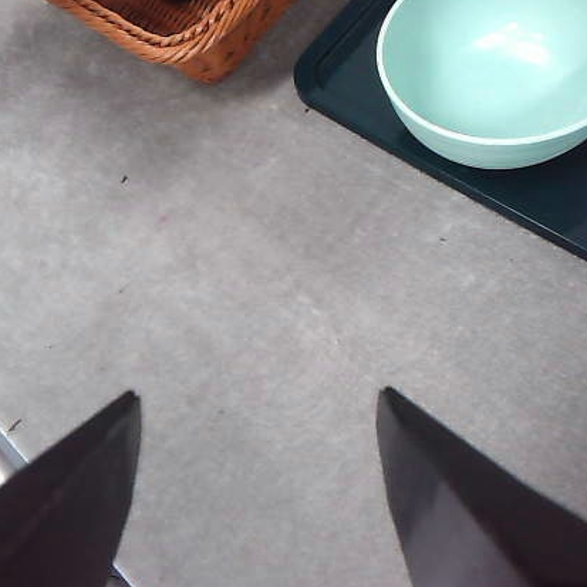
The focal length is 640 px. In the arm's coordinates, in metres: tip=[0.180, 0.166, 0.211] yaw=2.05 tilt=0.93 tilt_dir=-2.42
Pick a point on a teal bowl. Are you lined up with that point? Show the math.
Teal bowl: pixel (512, 53)
Going straight down, the gripper lands at: (384, 532)
Error right in the image ≈ 0.095 m
Error up in the image ≈ 0.244 m
Image right, in the arm's axes = (cos(yaw), sin(yaw)) = (cos(2.05), sin(2.05)) = (-0.461, 0.887)
Image up, in the arm's axes = (-sin(yaw), cos(yaw)) = (-0.887, -0.461)
Move = error right * image right + error up * image up = 0.095 * (-0.461, 0.887) + 0.244 * (-0.887, -0.461) = (-0.260, -0.028) m
New position = tip + move = (0.180, 0.166) + (-0.260, -0.028) = (-0.080, 0.138) m
Distance to move = sqrt((-0.260)^2 + (-0.028)^2) = 0.262 m
Lined up (within 0.02 m)? 0.262 >= 0.02, so no
